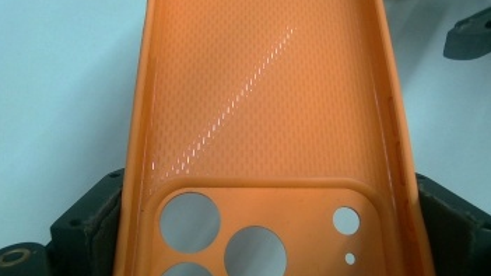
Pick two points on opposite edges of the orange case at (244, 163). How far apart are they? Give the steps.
Actual size ≈ 7.1 cm
Endpoints: (127, 163), (411, 163)
Size in pixels = 411 − 127 = 284 px
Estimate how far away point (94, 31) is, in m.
0.19
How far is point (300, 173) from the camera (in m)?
0.08
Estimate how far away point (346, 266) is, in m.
0.07
